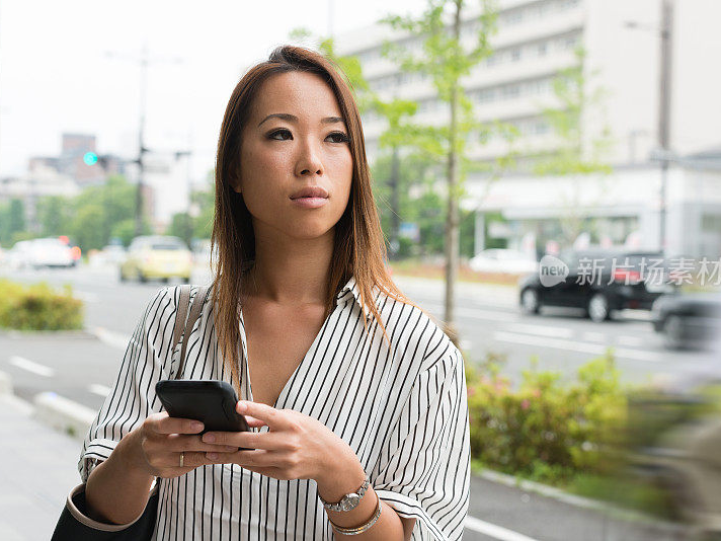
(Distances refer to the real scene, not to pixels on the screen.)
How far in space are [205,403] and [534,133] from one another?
59132 millimetres

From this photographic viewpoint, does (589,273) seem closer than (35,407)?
Yes

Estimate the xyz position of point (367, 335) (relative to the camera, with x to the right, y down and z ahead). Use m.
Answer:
(0.01, 0.10, 1.38)

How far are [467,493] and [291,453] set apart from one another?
355mm

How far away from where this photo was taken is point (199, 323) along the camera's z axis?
1448 mm

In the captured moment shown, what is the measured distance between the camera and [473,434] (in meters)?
5.99

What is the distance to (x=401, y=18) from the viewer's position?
24.5 feet

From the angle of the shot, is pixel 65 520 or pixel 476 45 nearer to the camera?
pixel 65 520

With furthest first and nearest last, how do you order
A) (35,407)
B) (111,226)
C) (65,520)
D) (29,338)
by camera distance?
1. (111,226)
2. (29,338)
3. (35,407)
4. (65,520)

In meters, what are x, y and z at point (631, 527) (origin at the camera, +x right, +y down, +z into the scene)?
(0.59, 0.56, 2.04)

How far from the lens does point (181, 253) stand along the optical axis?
2674 cm

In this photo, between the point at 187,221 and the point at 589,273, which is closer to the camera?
the point at 589,273

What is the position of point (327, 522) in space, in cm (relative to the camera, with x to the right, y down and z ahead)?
(-5, 36, 134)

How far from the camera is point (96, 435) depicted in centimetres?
142

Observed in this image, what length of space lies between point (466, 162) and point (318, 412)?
260 inches

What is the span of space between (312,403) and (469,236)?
44.1 m

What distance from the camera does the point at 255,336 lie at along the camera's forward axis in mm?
1413

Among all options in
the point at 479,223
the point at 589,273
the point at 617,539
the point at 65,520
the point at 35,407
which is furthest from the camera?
the point at 479,223

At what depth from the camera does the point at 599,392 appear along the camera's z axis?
5933 millimetres

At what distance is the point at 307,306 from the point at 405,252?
40850 mm

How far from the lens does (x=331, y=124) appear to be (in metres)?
1.39

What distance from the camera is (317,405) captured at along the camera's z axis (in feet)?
4.41

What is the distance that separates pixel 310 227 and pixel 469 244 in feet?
145
